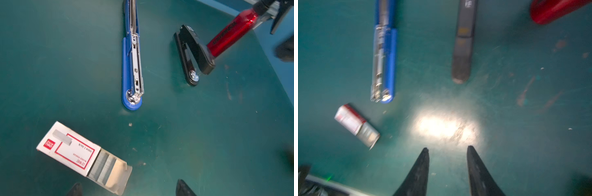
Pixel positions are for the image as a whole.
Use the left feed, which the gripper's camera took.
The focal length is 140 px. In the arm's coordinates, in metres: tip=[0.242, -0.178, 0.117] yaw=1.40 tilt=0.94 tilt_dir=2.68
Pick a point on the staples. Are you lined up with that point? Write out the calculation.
Staples: at (71, 151)
Going straight down, the gripper lands at: (99, 178)
Offset right in the image ≈ -0.039 m
Offset up in the image ≈ 0.030 m
Image right, in the arm's axes = (cos(yaw), sin(yaw)) = (cos(1.40), sin(1.40)) = (0.170, 0.985)
Image up, in the arm's axes = (-sin(yaw), cos(yaw)) = (-0.985, 0.170)
Move = offset right × image right + offset up × image up = -0.039 × (0.170, 0.985) + 0.030 × (-0.985, 0.170) = (-0.036, -0.033) m
Goal = tip + move = (0.242, -0.178) + (-0.036, -0.033) = (0.206, -0.211) m
Length of the move = √((-0.036)² + (-0.033)²) = 0.049 m
Lined up (within 0.02 m)? 0.049 ≥ 0.02, so no
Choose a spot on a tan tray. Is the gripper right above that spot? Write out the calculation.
Tan tray: at (115, 175)
Going straight down, the gripper lands at: (99, 178)
Offset right in the image ≈ 0.022 m
Offset up in the image ≈ 0.004 m
Image right, in the arm's axes = (cos(yaw), sin(yaw)) = (cos(1.40), sin(1.40)) = (0.170, 0.985)
Image up, in the arm's axes = (-sin(yaw), cos(yaw)) = (-0.985, 0.170)
Move = offset right × image right + offset up × image up = 0.022 × (0.170, 0.985) + 0.004 × (-0.985, 0.170) = (0.000, 0.022) m
Goal = tip + move = (0.242, -0.178) + (0.000, 0.022) = (0.242, -0.156) m
Length of the move = √(0.000² + 0.022²) = 0.022 m
Lined up (within 0.02 m)? 0.022 ≥ 0.02, so no
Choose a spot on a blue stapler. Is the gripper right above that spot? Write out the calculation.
Blue stapler: at (132, 57)
Going straight down, the gripper lands at: (99, 178)
Offset right in the image ≈ 0.040 m
Offset up in the image ≈ 0.178 m
Image right, in the arm's axes = (cos(yaw), sin(yaw)) = (cos(1.40), sin(1.40)) = (0.170, 0.985)
Image up, in the arm's axes = (-sin(yaw), cos(yaw)) = (-0.985, 0.170)
Move = offset right × image right + offset up × image up = 0.040 × (0.170, 0.985) + 0.178 × (-0.985, 0.170) = (-0.169, 0.070) m
Goal = tip + move = (0.242, -0.178) + (-0.169, 0.070) = (0.073, -0.108) m
Length of the move = √((-0.169)² + 0.070²) = 0.183 m
Lined up (within 0.02 m)? 0.183 ≥ 0.02, so no
